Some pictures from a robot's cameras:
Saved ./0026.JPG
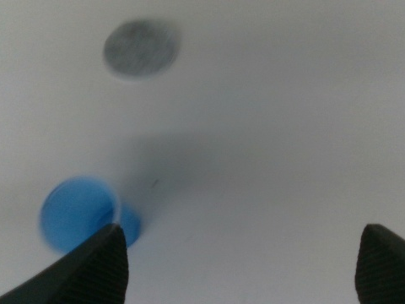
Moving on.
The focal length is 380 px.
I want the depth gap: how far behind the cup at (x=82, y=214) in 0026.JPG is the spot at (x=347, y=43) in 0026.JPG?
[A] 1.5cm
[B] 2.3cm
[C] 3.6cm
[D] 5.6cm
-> [D]
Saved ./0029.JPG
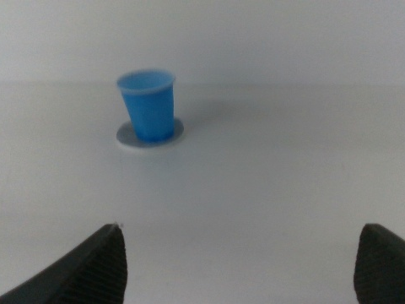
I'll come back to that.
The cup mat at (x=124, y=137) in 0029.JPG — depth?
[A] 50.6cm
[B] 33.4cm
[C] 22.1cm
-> [A]
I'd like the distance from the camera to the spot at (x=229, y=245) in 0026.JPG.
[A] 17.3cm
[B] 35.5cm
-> [B]
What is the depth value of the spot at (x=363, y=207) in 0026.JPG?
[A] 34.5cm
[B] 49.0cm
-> [A]
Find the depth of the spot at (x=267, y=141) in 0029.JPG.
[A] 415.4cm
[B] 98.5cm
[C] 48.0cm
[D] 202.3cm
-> [C]
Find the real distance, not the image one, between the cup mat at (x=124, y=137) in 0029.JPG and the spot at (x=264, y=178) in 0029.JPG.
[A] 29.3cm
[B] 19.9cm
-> [B]
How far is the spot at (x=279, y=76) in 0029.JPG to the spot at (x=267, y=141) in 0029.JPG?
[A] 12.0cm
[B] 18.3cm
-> [B]
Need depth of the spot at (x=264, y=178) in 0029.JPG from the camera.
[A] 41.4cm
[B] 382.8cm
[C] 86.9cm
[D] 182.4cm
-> [A]
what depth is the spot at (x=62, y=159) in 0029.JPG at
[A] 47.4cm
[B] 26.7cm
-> [A]
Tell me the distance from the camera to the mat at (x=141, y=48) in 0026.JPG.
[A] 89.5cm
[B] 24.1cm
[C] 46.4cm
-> [C]
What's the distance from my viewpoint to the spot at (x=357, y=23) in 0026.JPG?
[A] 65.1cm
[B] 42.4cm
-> [B]
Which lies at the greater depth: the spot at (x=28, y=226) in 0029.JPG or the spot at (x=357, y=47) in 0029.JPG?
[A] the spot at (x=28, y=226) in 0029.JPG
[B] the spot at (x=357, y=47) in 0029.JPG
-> [B]
